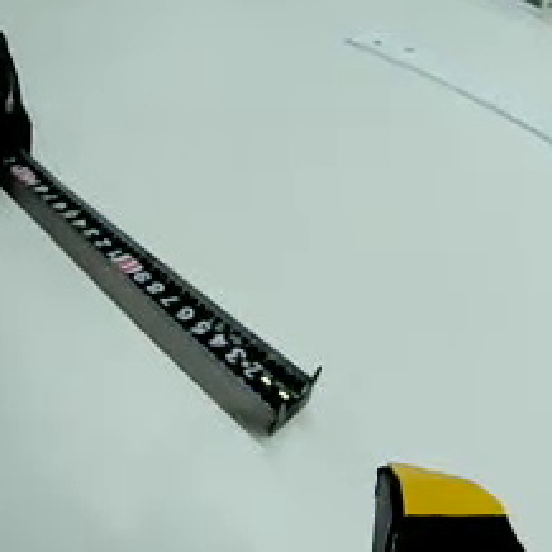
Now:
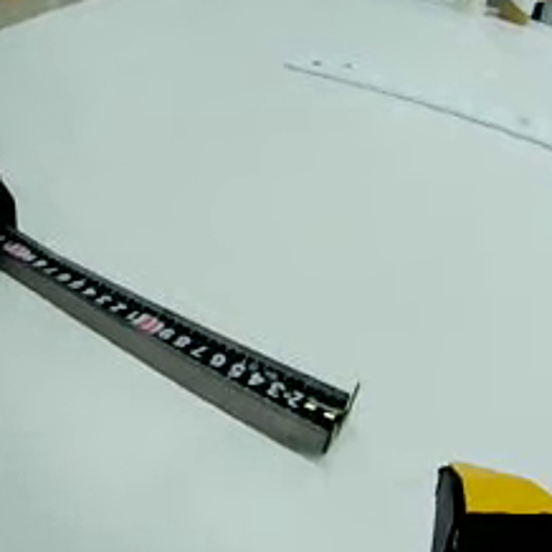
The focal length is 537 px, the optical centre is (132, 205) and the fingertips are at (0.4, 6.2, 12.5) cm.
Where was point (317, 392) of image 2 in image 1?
[277, 368]
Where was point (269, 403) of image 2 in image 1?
[225, 369]
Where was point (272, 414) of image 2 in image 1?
[226, 381]
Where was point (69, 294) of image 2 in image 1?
[62, 223]
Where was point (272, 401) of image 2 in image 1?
[228, 367]
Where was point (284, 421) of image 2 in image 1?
[237, 392]
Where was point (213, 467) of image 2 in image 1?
[155, 422]
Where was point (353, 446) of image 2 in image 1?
[304, 433]
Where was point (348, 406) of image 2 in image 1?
[305, 389]
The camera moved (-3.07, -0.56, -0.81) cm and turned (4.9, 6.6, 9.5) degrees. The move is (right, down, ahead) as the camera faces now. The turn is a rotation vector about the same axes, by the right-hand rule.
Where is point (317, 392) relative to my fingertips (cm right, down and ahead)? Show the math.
Same point in image 1: (277, 368)
Lens distortion: too large to triangulate
Depth ≈ 20.3 cm
Right of the camera ≈ 7.6 cm
Down from the camera ≈ 7.7 cm
From the fingertips = (right, down, depth) - fingertips = (7.6, 7.7, 20.3) - (0.4, 6.2, 12.5) = (7.2, 1.5, 7.8) cm
If I closed now, would that point be between the fingertips? no
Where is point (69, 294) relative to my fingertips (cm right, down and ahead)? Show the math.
Same point in image 1: (62, 223)
Lens distortion: small
Corrected for the turn = (62, 223) rotated by (-4.9, -6.6, -9.5) degrees = (5, 287)
Parallax in x = 5 - 69 = -64 px
Pixels from centre = 5 - 132 = -127 px
Depth = (focal length * move right - pixels from centre * move ahead) / parallax = (537 * (-3.07) - (-127) * (-0.81)) / (-64) = (-1648.59 - 102.87) / (-64) = -1751.46 / (-64) = 27.4 cm
Right of the camera = (x - centre x) * depth / focal length = (69 - 132) * 27.4 / 537 = -3.2 cm
Down from the camera = (y - centre y) * depth / focal length = (294 - 205) * 27.4 / 537 = 4.5 cm
From the fingertips = (right, down, depth) - fingertips = (-3.2, 4.5, 27.4) - (0.4, 6.2, 12.5) = (-3.6, -1.7, 14.9) cm
If I closed now, would that point be between the fingertips? no
